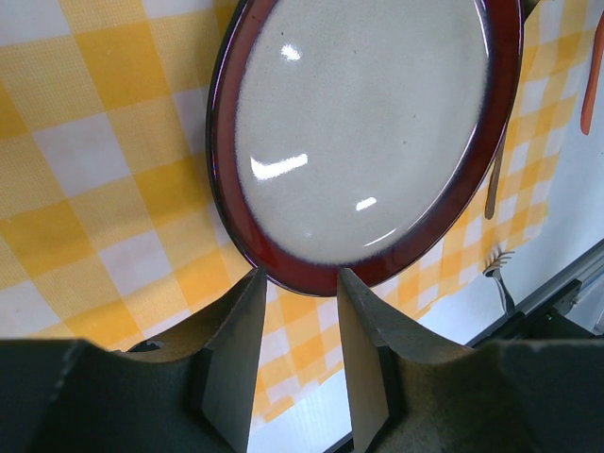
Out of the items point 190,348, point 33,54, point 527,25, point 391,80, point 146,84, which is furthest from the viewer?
point 527,25

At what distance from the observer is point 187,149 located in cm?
15.7

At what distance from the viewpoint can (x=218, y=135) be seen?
0.144m

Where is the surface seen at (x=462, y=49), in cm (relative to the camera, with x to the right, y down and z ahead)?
(9.0, -10.4, 20.8)

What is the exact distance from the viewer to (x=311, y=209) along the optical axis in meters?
0.201

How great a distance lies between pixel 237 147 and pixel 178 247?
55 mm

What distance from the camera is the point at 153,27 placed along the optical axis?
13.1cm

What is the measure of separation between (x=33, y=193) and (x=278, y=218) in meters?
0.104

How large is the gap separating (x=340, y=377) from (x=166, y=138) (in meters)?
0.253

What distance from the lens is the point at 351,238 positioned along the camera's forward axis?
0.754ft

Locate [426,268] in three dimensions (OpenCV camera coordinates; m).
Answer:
(0.101, 0.030, 0.307)

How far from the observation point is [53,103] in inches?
4.91

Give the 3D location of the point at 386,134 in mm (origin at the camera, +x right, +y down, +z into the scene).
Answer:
(46, -55, 206)

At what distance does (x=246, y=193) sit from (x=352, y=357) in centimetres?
9.6

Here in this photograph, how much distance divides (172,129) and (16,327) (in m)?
0.102

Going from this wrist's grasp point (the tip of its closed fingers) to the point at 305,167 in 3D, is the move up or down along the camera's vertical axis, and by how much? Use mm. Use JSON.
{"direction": "up", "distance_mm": 50}

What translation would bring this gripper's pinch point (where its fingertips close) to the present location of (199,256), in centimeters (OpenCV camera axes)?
(-5.0, -0.5, 3.3)

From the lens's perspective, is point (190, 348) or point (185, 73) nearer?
point (190, 348)

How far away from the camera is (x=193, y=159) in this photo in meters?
0.160

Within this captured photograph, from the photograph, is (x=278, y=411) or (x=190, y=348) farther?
(x=278, y=411)

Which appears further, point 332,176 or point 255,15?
point 332,176

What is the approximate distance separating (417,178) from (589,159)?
29.2 cm

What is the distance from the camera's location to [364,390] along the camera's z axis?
0.274ft

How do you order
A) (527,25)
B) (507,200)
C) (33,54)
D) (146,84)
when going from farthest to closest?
(507,200)
(527,25)
(146,84)
(33,54)

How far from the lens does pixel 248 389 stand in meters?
0.109

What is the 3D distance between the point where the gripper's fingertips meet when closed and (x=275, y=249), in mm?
50

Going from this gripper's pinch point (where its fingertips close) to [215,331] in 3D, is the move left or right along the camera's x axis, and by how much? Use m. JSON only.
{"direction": "left", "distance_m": 0.018}
